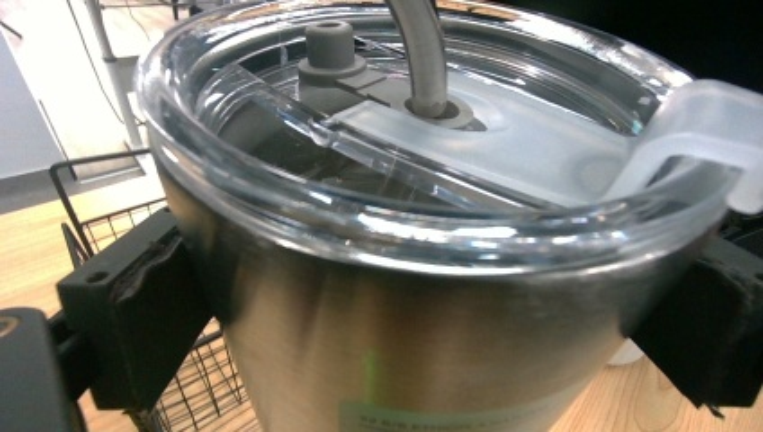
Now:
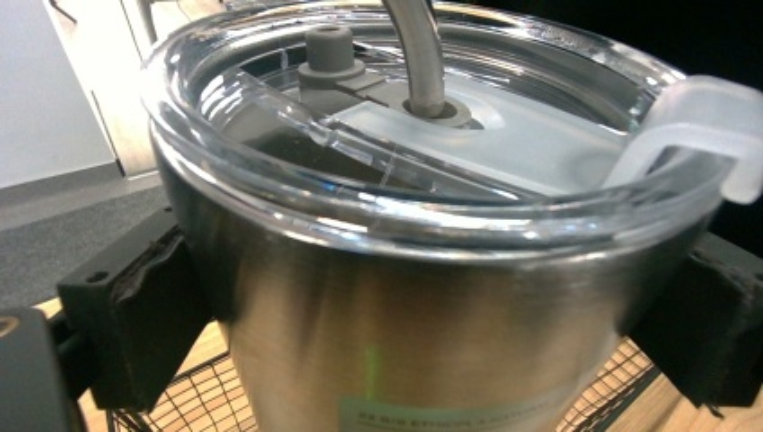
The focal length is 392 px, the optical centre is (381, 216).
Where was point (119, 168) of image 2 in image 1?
[70, 171]
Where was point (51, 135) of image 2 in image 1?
out of view
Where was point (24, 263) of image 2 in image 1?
out of view
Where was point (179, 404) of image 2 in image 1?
hidden
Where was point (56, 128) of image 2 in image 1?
[1, 130]
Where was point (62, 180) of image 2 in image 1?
[7, 184]
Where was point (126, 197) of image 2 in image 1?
hidden
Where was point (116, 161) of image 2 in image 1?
[66, 164]
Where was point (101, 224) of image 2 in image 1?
hidden
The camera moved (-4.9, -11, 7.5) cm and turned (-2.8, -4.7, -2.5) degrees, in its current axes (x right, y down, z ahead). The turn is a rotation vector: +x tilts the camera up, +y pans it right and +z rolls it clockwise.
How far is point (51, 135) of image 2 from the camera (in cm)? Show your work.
Same point in image 1: out of view, so can't triangulate
Depth ≈ 132.2 cm
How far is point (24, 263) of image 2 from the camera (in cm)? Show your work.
Same point in image 1: out of view, so can't triangulate
Depth ≈ 115.3 cm
